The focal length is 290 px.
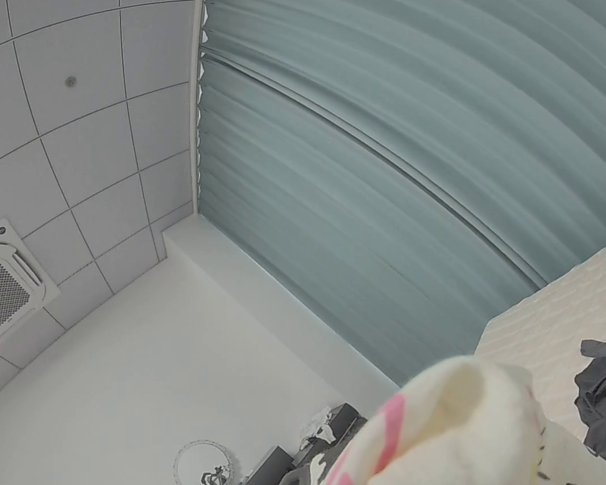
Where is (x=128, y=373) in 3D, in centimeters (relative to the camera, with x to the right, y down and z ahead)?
(-158.0, 108.7, 219.3)

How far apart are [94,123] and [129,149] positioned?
0.371 meters

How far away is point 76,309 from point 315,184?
7.914 ft

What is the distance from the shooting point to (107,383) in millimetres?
2096

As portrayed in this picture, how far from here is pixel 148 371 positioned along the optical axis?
225.2 cm

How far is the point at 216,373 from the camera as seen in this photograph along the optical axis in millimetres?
2377

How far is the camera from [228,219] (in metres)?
2.818

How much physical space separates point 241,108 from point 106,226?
141.9 cm

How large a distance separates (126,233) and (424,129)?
95.82 inches

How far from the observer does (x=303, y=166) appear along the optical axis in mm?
1906

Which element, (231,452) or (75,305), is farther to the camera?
(75,305)

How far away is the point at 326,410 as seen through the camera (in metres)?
2.261

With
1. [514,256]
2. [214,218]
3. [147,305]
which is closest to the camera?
[514,256]

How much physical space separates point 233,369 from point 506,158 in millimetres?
2500

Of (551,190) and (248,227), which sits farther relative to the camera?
(248,227)

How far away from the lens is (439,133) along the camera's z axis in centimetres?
127.4

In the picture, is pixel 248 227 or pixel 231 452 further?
pixel 248 227

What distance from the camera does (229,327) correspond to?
2677 millimetres

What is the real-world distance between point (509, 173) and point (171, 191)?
2573 mm

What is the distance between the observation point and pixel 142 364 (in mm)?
2284

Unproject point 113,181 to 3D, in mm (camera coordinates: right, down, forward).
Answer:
(-1423, -522, 2048)

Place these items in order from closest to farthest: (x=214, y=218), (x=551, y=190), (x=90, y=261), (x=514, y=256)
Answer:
(x=551, y=190) < (x=514, y=256) < (x=90, y=261) < (x=214, y=218)

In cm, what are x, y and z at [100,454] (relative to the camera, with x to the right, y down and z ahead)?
(-172.4, 163.6, 170.4)
